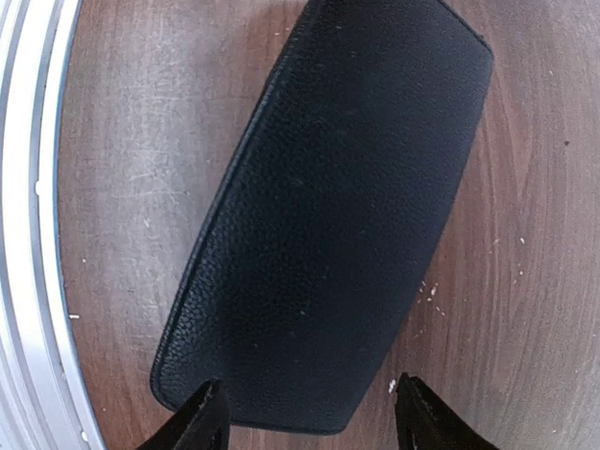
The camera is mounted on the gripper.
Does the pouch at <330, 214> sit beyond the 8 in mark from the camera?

no

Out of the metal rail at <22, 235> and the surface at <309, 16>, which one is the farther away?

the metal rail at <22, 235>

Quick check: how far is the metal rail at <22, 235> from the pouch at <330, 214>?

~6.5 in

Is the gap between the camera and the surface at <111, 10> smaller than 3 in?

no

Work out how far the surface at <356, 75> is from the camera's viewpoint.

~4.5 in

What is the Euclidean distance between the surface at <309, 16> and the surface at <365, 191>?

~2.9 in

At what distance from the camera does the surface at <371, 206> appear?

~4.9 in

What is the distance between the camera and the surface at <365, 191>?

~4.8 in

